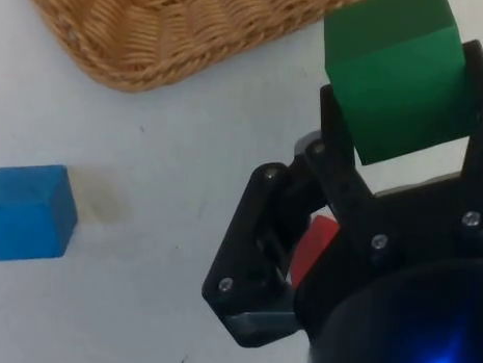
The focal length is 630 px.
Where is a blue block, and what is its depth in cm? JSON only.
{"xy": [29, 201], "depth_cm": 43.5}
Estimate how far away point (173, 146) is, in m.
0.47
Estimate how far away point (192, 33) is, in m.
0.38
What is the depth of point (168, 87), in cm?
44.9
